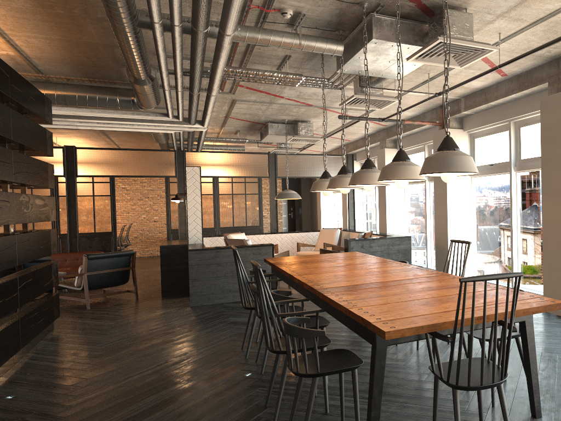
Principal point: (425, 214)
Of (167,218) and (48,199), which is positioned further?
(167,218)

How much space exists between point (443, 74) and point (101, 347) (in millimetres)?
4998

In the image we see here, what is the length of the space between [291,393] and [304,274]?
3.38 ft

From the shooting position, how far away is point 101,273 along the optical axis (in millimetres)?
6784

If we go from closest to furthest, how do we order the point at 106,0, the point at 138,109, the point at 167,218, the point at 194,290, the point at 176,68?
1. the point at 106,0
2. the point at 176,68
3. the point at 138,109
4. the point at 194,290
5. the point at 167,218

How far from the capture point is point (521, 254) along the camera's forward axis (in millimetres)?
6940

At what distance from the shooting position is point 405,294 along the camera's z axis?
9.87 feet

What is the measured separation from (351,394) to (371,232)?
5388 mm

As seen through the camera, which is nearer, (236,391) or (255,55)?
(236,391)

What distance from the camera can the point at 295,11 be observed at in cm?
400

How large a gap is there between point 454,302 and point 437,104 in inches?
223

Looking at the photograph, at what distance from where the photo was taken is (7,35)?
14.4 ft

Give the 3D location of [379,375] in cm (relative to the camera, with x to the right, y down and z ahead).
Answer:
(-23, 84, 239)

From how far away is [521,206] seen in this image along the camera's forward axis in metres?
6.91

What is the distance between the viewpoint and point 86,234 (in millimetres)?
10208

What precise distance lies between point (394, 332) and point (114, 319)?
5.43 m

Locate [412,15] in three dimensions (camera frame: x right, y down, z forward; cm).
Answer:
(-12, -181, 413)

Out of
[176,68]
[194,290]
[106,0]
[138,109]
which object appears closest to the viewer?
[106,0]

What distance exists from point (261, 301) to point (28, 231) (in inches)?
147

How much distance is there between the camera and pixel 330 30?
4.41 metres

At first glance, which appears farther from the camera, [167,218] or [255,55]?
[167,218]

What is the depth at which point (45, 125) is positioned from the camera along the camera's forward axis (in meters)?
6.91

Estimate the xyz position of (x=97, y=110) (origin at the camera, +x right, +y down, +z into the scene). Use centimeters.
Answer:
(-445, -142, 619)
